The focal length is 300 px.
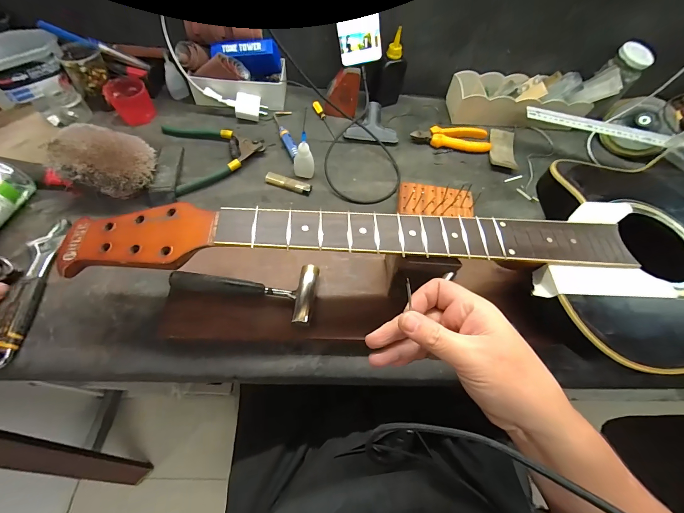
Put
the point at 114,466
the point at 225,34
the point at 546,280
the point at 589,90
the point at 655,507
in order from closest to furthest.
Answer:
the point at 655,507 → the point at 546,280 → the point at 225,34 → the point at 589,90 → the point at 114,466

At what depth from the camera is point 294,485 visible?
418 mm

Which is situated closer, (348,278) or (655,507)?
(655,507)

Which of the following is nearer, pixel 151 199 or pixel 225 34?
pixel 151 199

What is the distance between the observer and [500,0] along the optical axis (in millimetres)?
541

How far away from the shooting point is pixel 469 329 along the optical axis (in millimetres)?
257

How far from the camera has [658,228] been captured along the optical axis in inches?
15.25

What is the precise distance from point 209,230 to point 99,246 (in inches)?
4.74

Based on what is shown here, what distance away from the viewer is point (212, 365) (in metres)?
0.371

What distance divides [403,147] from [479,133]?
16.3 centimetres

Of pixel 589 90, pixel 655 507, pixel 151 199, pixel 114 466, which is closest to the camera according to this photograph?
pixel 655 507

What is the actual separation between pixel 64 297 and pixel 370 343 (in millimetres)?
399

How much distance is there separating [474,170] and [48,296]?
0.698 m

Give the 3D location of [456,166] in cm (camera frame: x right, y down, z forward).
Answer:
(22.1, -17.4, 58.2)

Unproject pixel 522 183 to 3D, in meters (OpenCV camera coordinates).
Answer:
(0.341, -0.137, 0.571)

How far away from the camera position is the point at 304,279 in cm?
38.7

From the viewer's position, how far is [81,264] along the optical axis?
314 mm

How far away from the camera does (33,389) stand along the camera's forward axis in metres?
0.849

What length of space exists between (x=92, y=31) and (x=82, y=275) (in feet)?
1.487

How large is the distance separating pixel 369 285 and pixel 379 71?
0.454m

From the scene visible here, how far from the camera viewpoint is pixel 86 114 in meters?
0.559

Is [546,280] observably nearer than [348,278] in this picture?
Yes

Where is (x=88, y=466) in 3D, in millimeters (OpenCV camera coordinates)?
(-646, 537, 772)
